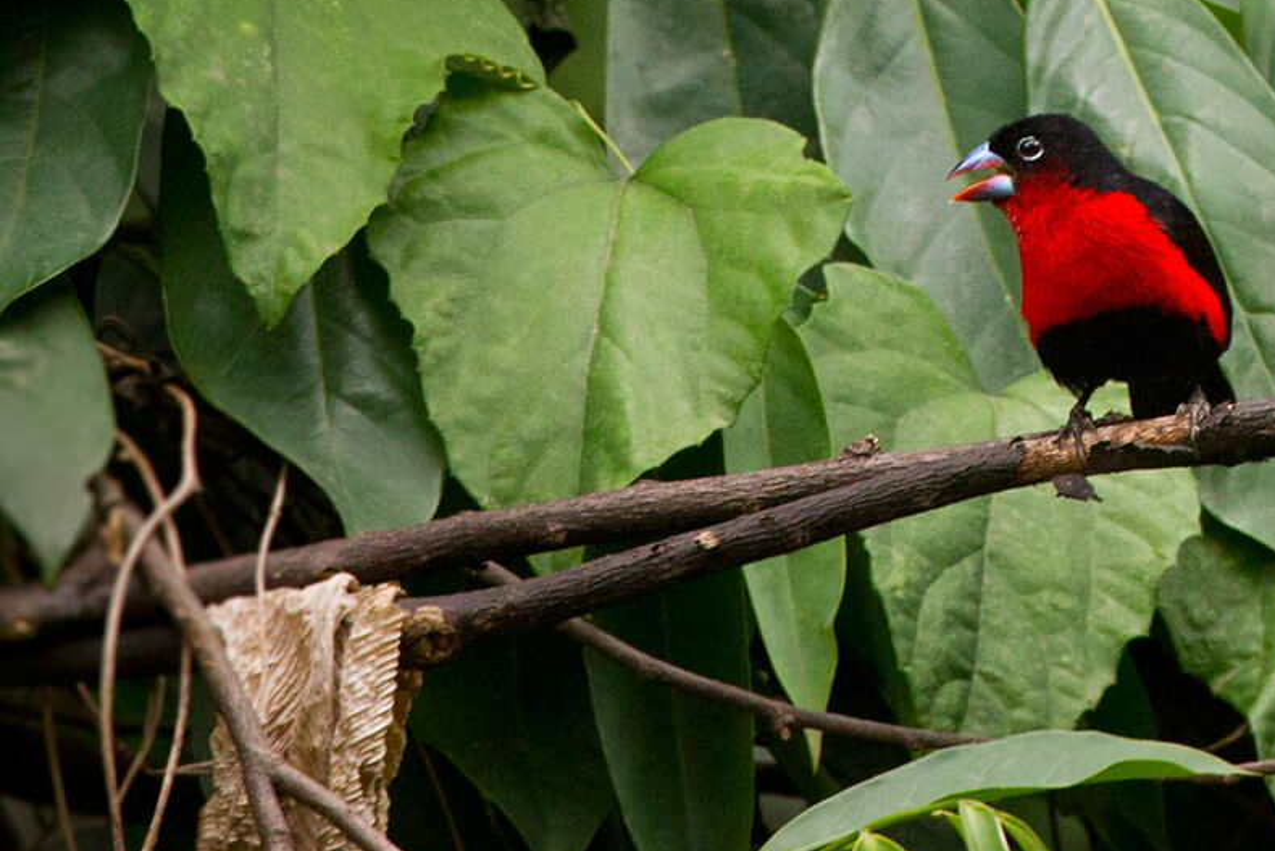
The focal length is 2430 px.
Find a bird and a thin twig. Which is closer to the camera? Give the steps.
Bird: pixel (1106, 268), depth ≈ 58.6 cm
Thin twig: pixel (743, 695), depth ≈ 50.8 cm
Comparison: 50.8 < 58.6
Answer: thin twig
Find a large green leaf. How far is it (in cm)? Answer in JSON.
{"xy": [1249, 226], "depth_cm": 57.7}
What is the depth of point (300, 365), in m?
0.51
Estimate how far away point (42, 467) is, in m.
0.42
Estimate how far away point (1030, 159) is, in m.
0.59
